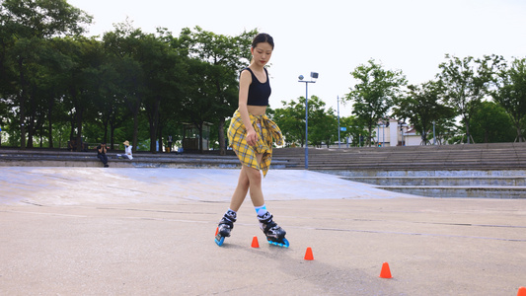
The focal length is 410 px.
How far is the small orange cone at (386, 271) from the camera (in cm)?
249.1
